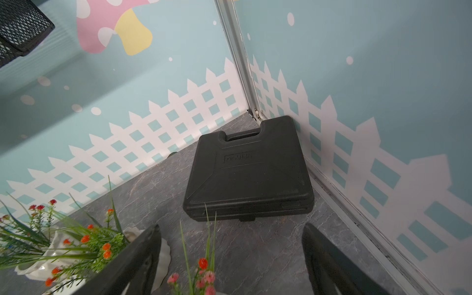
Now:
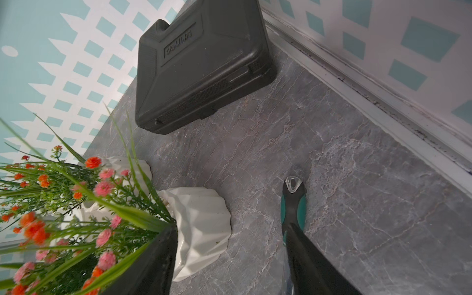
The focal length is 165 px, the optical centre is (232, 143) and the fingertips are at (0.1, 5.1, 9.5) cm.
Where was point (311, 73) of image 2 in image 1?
[339, 218]
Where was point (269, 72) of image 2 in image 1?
[310, 207]
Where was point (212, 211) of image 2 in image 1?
out of view
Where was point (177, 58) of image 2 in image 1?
[237, 169]
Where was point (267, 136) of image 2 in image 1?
[303, 260]
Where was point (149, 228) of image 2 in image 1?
out of view
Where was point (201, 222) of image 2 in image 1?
out of view
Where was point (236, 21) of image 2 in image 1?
[292, 166]
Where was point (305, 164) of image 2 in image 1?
out of view
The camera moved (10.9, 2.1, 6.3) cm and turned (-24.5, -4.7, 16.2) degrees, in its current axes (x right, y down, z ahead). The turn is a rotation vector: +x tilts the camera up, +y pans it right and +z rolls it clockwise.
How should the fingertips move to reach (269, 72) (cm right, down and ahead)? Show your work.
Same point in image 1: (310, 207)
Lens distortion: small
Without the rotation = (310, 207) rotated by (24.5, 4.7, -16.2) degrees = (329, 110)
Disparity in x = 329 - 269 = 60 px
Pixels from centre = 329 - 232 = 97 px
Depth = (focal length × move right - pixels from centre × move ahead) / disparity = (165 × 10.9 - 97 × 6.3) / 60 = (1798.5 - 611.1) / 60 = 1187.4 / 60 = 19.8 cm
Right of the camera ≈ 4.5 cm
Down from the camera ≈ -7.8 cm
Offset = (right, down, depth) - fingertips = (4.5, -7.8, 19.8) - (0.1, 5.1, 9.5) = (4.4, -12.9, 10.3) cm
Would closing now pinch that exact spot? no
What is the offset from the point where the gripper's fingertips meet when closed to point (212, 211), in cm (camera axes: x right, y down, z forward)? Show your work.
Same point in image 1: out of view, so can't triangulate
Depth by eye ≈ 19.0 cm
Right of the camera ≈ -2.3 cm
Down from the camera ≈ 7.4 cm
Offset = (right, down, depth) - fingertips = (-2.3, 7.4, 19.0) - (0.1, 5.1, 9.5) = (-2.4, 2.3, 9.5) cm
Would closing now pinch that exact spot? no
